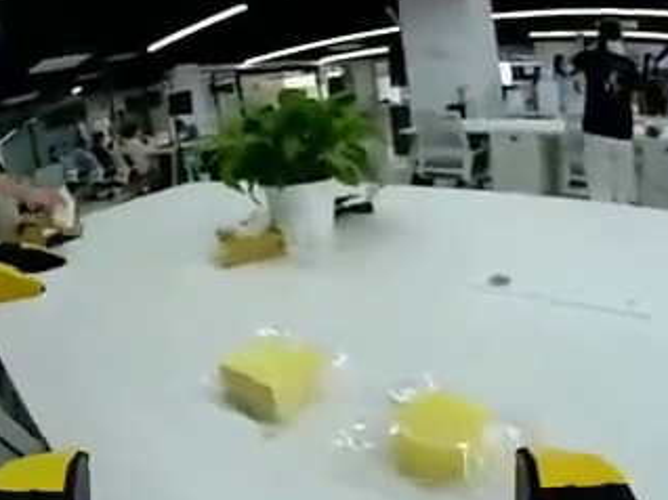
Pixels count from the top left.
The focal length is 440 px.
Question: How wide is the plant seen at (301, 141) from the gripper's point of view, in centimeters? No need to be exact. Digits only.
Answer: 18

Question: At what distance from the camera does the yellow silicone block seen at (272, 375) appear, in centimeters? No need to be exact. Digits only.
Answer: 43

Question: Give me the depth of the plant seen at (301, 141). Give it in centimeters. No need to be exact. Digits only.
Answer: 85

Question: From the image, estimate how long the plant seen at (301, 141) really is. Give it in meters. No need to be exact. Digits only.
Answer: 0.35

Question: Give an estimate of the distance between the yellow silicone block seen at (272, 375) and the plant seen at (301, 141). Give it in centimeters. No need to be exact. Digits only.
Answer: 55

